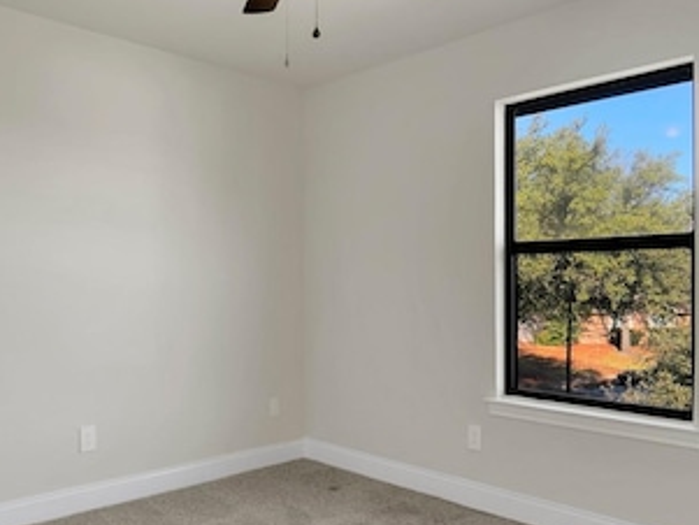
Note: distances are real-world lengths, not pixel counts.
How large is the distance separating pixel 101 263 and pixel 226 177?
0.97 m

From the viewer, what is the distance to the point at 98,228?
3513 millimetres

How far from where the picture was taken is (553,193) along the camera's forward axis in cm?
344

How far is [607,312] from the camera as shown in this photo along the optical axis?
321 centimetres

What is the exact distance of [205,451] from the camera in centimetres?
394

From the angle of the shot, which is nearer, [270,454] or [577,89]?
[577,89]

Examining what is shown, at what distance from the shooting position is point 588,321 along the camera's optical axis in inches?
129

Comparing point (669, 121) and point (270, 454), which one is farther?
point (270, 454)

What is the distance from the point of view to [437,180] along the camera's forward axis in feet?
12.4

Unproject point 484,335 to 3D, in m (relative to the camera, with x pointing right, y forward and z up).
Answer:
(0.69, 3.56, -0.38)

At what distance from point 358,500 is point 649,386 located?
5.08 ft

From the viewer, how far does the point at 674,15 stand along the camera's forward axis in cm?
294

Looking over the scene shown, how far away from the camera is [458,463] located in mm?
3635

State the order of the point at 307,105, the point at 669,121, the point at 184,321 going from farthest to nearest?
the point at 307,105
the point at 184,321
the point at 669,121

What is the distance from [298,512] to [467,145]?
2085mm

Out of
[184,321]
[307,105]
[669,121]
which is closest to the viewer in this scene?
[669,121]

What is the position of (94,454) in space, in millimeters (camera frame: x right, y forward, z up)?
(-1326, 3438, -994)

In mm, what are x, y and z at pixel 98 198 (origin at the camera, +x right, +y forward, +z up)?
(-1314, 3517, 329)

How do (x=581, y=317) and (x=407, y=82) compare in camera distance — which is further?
(x=407, y=82)

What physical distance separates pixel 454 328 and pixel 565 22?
5.21ft

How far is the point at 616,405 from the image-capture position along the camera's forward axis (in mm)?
3173

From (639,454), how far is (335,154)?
2446 mm

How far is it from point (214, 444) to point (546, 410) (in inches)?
75.4
